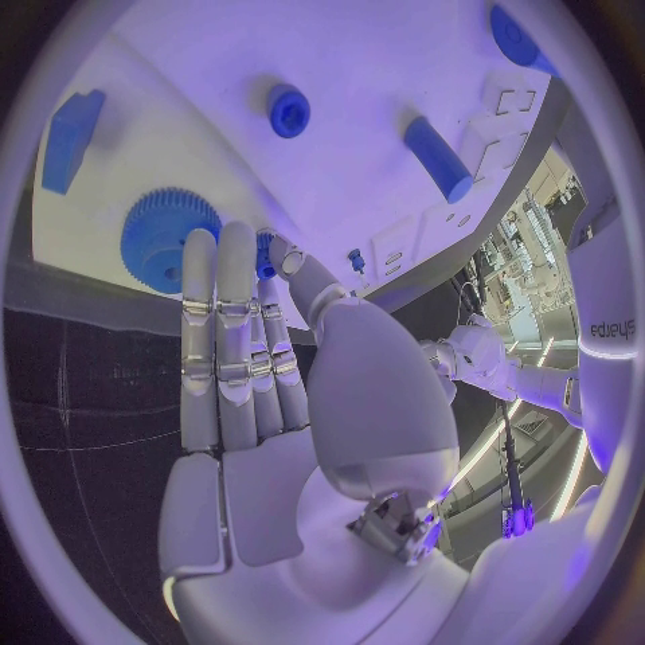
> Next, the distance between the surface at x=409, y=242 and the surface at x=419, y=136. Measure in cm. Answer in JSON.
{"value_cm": 15.3}
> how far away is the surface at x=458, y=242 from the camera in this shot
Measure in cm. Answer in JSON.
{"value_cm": 28.6}
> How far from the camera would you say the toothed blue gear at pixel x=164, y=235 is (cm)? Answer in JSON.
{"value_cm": 7.2}
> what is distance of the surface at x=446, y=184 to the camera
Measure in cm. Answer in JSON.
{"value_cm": 6.3}
